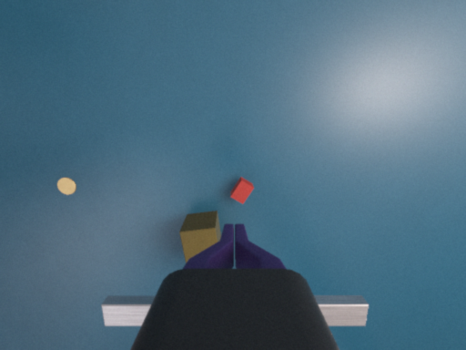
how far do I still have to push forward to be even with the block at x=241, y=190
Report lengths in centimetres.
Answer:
11.5 cm
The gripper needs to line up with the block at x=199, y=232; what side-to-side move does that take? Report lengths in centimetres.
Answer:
left 4.0 cm
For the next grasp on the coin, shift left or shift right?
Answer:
left
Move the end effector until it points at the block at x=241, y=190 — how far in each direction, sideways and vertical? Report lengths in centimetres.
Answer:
right 0.9 cm; up 0.2 cm
